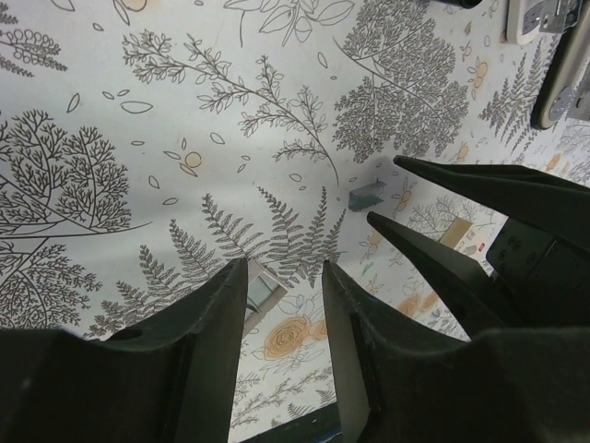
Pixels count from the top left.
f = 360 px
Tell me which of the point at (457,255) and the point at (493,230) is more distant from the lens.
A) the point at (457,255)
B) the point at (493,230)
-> B) the point at (493,230)
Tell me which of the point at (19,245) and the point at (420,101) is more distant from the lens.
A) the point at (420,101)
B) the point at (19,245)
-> A) the point at (420,101)
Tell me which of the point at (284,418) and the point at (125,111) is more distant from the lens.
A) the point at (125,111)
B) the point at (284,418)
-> B) the point at (284,418)
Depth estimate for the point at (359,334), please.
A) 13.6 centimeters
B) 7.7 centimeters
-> B) 7.7 centimeters
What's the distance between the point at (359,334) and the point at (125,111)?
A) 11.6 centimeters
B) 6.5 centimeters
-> A) 11.6 centimeters
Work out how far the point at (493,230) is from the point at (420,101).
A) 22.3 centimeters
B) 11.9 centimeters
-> A) 22.3 centimeters
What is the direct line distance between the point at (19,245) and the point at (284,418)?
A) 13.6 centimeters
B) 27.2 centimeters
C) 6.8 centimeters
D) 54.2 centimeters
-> B) 27.2 centimeters
